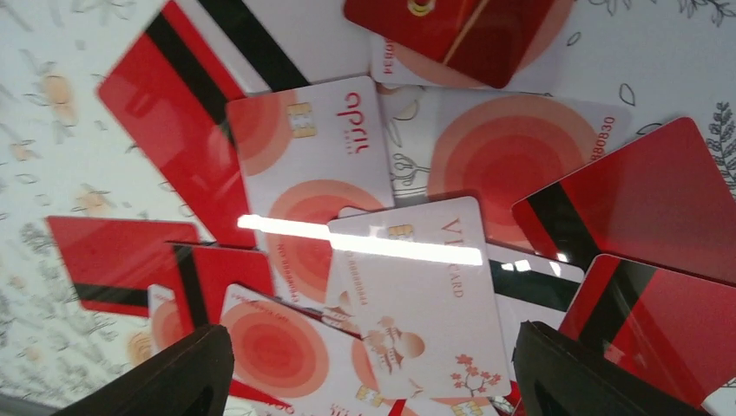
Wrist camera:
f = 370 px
Is it accurate to tell a viewer of this photo that the sleeved red card near x=642, y=205 sits on the right side of the white card near x=410, y=250? -> yes
If x increases rightward in the image, is the image x of the white card near x=410, y=250 minus the image x of the sleeved red card near x=642, y=205 negative or positive? -> negative
